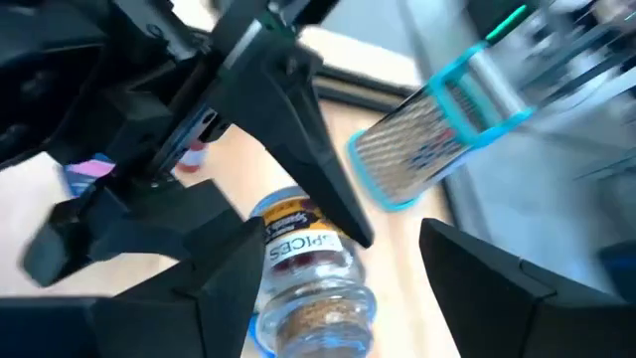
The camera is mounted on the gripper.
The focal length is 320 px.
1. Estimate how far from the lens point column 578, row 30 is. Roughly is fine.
263 cm.
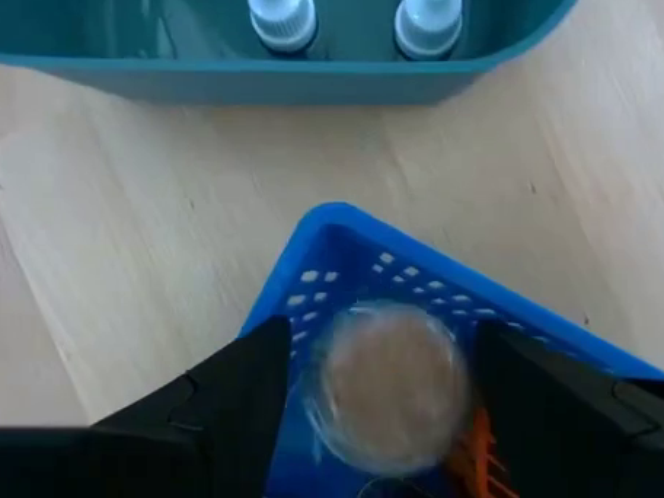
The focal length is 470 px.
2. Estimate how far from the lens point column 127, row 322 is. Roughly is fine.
17 cm.
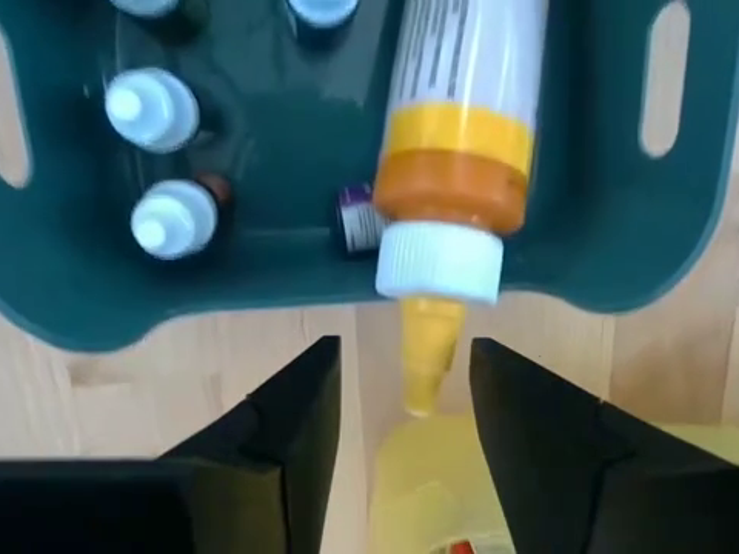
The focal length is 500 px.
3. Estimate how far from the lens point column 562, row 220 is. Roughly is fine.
15 cm.
